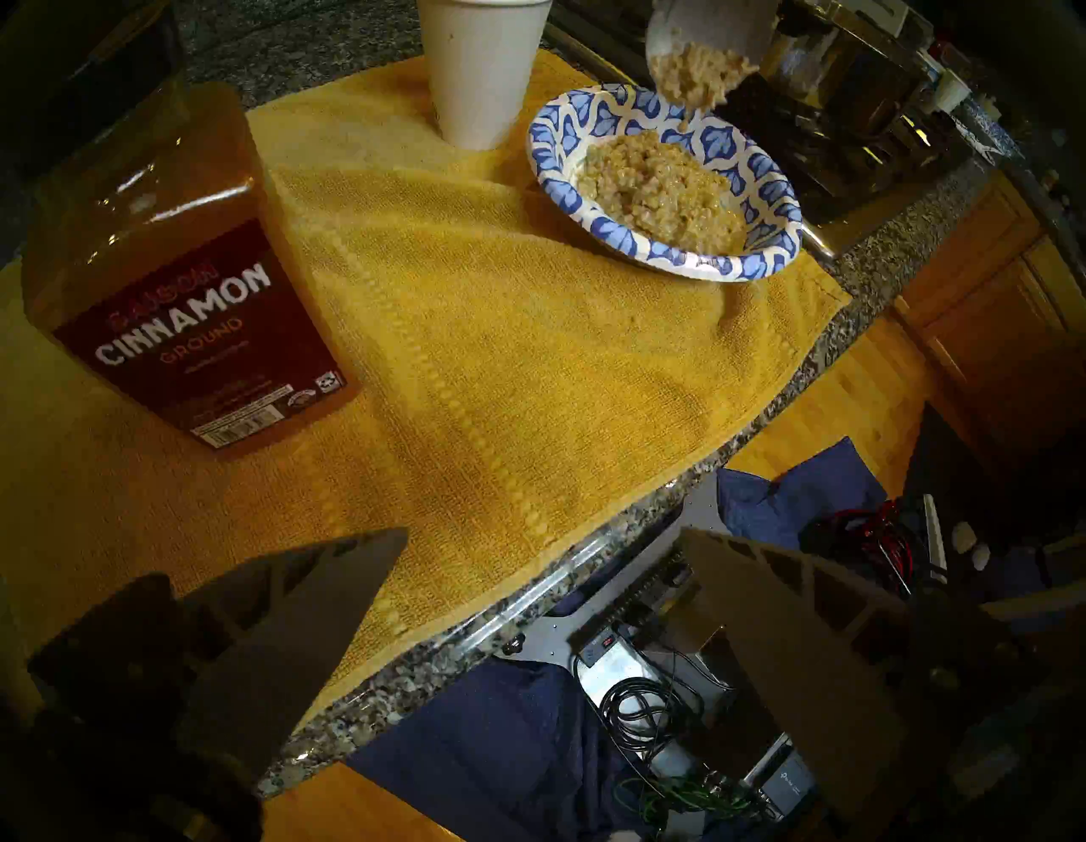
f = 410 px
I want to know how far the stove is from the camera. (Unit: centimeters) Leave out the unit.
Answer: 30.0
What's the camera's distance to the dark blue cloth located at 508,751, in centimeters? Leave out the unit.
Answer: 82.4
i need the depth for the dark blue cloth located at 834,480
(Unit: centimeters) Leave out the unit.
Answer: 121.0
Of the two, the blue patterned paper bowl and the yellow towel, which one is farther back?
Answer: blue patterned paper bowl
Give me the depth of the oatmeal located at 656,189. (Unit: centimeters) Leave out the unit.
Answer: 25.1
